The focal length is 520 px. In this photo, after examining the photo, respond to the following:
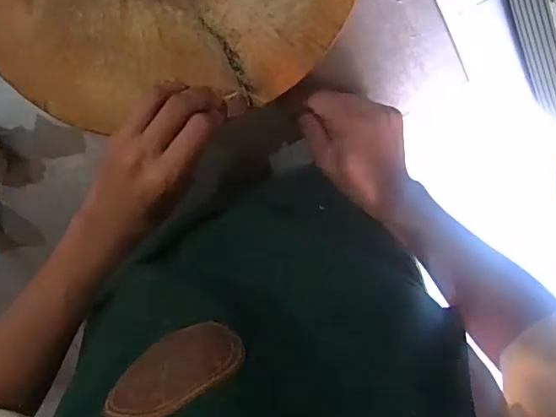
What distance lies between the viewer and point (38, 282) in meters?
0.399

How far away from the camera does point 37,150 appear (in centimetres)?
52.5

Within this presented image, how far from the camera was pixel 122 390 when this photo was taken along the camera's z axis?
0.889 ft

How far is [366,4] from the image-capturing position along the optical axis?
48.5cm

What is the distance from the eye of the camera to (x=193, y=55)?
0.417 meters

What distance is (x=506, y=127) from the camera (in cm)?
158.4

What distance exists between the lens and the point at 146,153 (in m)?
0.366

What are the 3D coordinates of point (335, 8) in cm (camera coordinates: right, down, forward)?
(5.4, -16.1, 40.6)

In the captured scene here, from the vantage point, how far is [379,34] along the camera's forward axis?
49.4cm

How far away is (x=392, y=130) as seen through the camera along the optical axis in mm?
476
